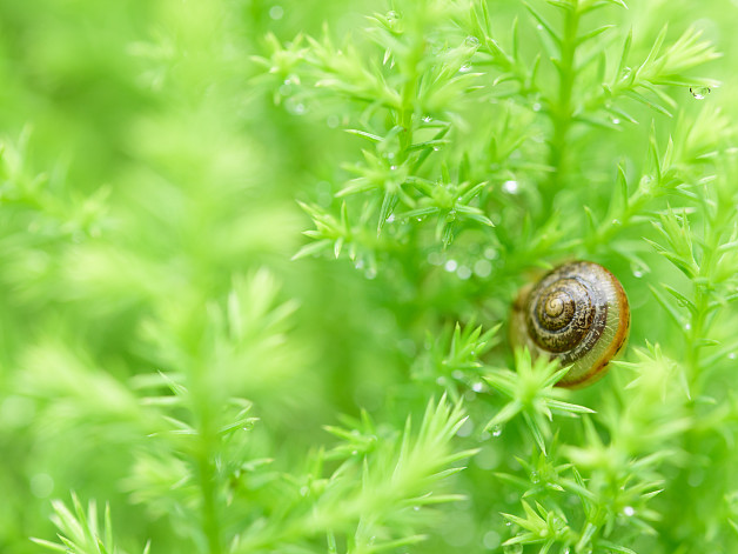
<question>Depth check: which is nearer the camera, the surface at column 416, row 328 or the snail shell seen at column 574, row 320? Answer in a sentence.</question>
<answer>The snail shell seen at column 574, row 320 is the nearer one.</answer>
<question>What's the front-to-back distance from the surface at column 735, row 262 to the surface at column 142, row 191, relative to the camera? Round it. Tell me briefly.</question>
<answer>Approximately 5 cm.</answer>
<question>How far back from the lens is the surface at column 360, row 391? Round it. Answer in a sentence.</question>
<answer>It's roughly 16 cm from the lens.</answer>
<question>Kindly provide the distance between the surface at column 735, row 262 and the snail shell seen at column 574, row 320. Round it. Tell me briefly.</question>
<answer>2 cm or so.</answer>
